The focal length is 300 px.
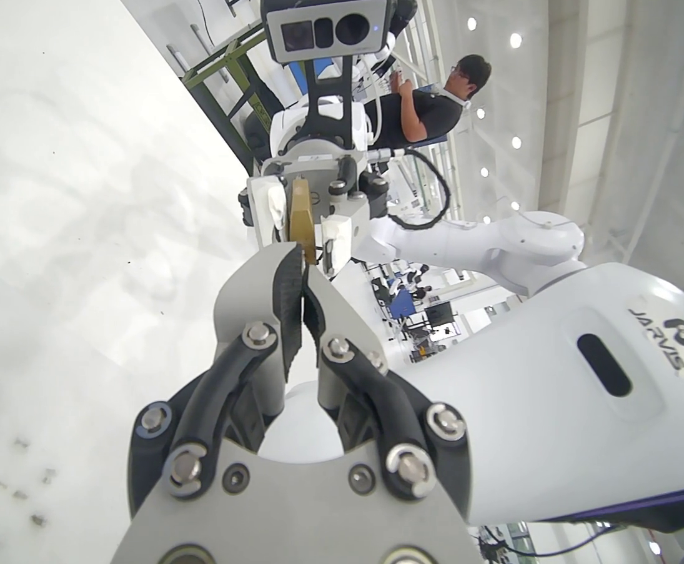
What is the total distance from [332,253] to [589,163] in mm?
5675

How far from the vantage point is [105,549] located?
0.172m

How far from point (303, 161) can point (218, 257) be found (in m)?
0.297

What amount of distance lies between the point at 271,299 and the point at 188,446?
47mm

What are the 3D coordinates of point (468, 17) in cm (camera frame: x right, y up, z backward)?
(185.6, 380.6, -415.7)

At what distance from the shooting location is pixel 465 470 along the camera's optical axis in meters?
0.068

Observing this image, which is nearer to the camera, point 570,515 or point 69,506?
point 69,506

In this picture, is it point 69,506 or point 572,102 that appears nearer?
point 69,506

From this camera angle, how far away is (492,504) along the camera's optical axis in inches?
13.88

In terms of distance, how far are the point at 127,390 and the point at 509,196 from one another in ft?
21.750

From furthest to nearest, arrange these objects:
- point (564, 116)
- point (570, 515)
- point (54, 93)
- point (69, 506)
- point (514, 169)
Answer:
point (514, 169), point (564, 116), point (570, 515), point (54, 93), point (69, 506)

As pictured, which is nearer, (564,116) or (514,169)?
(564,116)

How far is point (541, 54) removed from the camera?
144.50 inches

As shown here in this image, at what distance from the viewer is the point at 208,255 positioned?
404mm

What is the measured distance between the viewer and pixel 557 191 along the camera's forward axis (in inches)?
192.16

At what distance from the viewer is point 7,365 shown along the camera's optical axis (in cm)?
15.2

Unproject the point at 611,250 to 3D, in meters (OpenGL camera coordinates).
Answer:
(4.055, 0.477, -4.703)

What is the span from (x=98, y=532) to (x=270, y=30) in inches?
12.83

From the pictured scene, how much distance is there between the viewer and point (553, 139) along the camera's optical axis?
4.400 m

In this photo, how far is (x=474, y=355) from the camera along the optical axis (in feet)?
1.365

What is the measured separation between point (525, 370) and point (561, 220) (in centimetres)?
29.1

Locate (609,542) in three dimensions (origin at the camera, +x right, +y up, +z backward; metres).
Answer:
(3.467, -3.354, -3.841)

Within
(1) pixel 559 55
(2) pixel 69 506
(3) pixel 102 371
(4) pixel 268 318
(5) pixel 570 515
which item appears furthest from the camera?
(1) pixel 559 55
